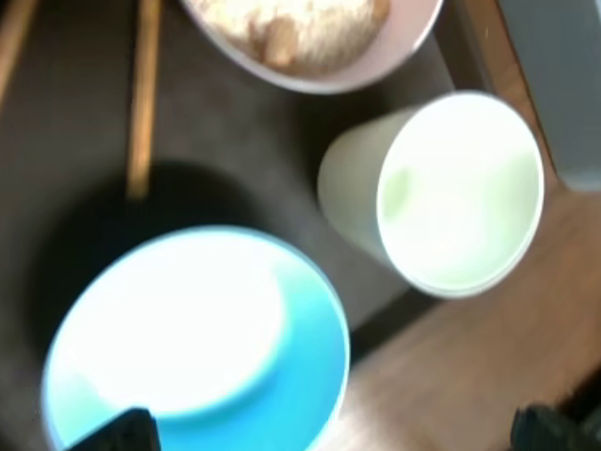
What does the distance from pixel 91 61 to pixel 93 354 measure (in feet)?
0.401

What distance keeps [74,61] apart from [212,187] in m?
0.075

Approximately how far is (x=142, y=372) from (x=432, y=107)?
0.170 m

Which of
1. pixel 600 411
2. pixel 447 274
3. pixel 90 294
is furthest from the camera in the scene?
pixel 600 411

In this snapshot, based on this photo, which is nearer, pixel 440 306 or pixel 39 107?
pixel 39 107

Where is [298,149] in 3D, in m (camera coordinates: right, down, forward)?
(0.000, -0.037, 0.256)

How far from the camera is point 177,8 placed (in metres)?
0.229

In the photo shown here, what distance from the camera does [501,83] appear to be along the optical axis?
29.7cm

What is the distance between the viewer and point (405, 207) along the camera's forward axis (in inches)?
10.76

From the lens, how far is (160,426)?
0.792 feet

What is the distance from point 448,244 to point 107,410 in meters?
0.168

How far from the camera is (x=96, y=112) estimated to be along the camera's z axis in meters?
0.222

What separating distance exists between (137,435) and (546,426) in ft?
0.233

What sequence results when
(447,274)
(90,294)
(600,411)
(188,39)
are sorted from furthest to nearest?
(600,411), (188,39), (447,274), (90,294)

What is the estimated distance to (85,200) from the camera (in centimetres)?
22.4

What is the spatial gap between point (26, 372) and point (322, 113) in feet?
0.580

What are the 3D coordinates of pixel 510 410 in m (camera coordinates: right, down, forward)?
(0.142, 0.124, 0.334)

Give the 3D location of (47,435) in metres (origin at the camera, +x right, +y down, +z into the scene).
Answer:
(-0.111, 0.093, 0.230)

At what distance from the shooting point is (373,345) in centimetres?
28.3

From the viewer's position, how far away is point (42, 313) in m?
0.224

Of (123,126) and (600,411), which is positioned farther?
(600,411)

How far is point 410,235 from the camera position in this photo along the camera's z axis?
25.9 cm
